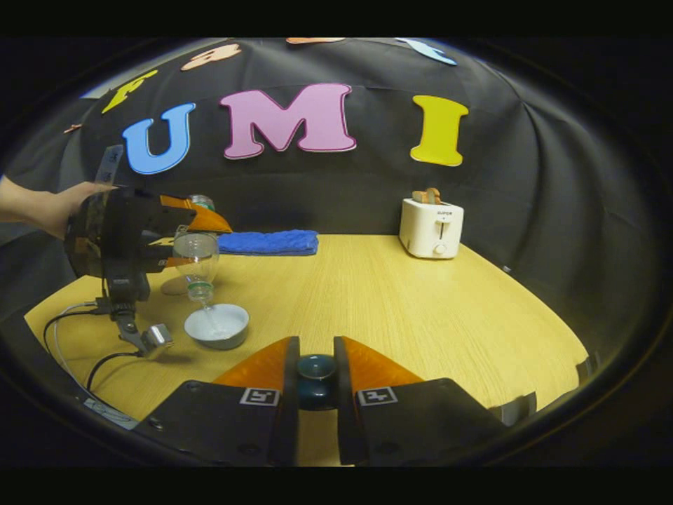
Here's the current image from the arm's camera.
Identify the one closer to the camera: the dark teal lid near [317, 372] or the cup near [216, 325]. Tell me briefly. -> The dark teal lid is in front.
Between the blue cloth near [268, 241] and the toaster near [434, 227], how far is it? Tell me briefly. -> About 45.9 cm.
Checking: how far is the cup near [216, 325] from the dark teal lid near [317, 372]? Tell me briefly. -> It comes to 22.5 cm.
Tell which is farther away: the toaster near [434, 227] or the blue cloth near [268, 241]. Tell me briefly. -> Looks like the blue cloth.
